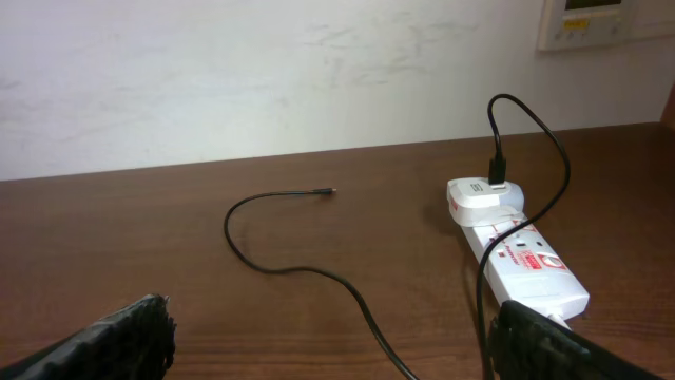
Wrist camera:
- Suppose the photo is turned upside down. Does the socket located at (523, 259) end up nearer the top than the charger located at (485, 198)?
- yes
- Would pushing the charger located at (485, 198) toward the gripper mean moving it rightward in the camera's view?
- no
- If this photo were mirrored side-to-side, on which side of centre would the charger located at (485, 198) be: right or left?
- left
